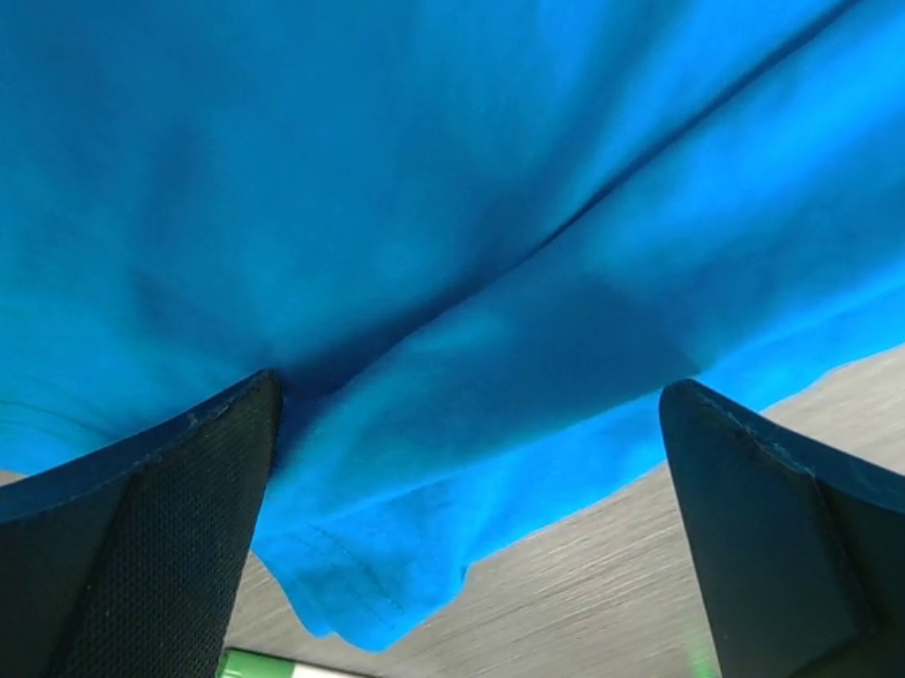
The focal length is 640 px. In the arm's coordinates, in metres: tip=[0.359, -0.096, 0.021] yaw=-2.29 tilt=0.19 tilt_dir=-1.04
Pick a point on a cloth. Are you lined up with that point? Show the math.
Cloth: pixel (494, 177)
Where the gripper would land: (476, 383)
Offset right in the picture: about 0.004 m
Offset up in the picture: about 0.053 m
Picture right, in the arm's axes = (cos(yaw), sin(yaw)) = (cos(-2.29), sin(-2.29)) = (-0.659, -0.752)
Picture up, in the arm's axes = (-sin(yaw), cos(yaw)) = (0.752, -0.659)
Move = offset right * picture right + offset up * picture up = 0.004 * (-0.659, -0.752) + 0.053 * (0.752, -0.659) = (0.037, -0.038) m
Target = tip + move = (0.359, -0.096) + (0.037, -0.038) = (0.396, -0.134) m
Distance to move = sqrt(0.037^2 + (-0.038)^2) = 0.053 m
Lined up (within 0.02 m)? 0.053 >= 0.02, so no
